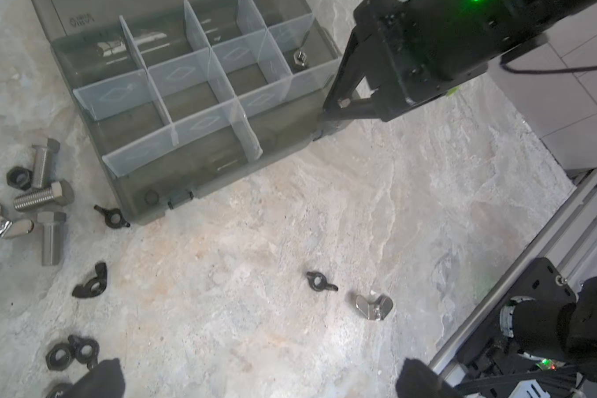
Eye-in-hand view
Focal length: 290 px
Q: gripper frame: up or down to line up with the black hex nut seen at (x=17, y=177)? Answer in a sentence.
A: In the gripper's frame, pointing straight at the black hex nut seen at (x=17, y=177) requires the gripper to move down.
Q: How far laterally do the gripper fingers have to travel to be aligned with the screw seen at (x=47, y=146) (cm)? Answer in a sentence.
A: The left/right gap between the gripper fingers and the screw seen at (x=47, y=146) measures 21.6 cm left.
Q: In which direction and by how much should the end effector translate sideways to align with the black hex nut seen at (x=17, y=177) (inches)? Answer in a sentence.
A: The sideways correction needed to align the end effector with the black hex nut seen at (x=17, y=177) is 9.9 in left.
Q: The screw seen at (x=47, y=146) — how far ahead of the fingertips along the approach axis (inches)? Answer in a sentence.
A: Moving straight along its axis, the tool tip reaches the level of the screw seen at (x=47, y=146) after 9.4 in.
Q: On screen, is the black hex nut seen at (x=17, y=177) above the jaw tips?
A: Yes.
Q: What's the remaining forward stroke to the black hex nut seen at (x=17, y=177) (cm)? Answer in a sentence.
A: Depth-wise, along the approach, the black hex nut seen at (x=17, y=177) lies in front of the fingers by 23.0 cm.
